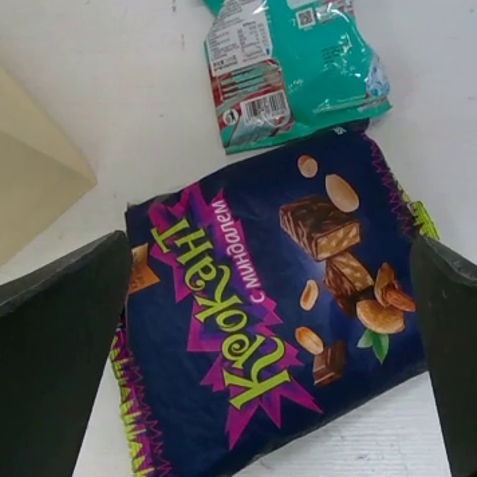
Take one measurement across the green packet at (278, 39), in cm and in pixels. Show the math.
Real size ≈ 11.2 cm
Edges: (206, 55), (356, 23)
Size in the image = √((356 - 206)² + (55 - 23)²) = 153 px
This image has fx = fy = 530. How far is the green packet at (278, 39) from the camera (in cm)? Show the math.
Distance = focal length · real size / size in the image = 530 · 11.2 / 153 = 38.8 cm
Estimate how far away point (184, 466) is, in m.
0.304
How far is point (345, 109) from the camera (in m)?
0.375
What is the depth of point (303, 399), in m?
0.308
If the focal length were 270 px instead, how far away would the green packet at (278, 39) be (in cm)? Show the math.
Distance = focal length · real size / size in the image = 270 · 11.2 / 153 = 19.8 cm
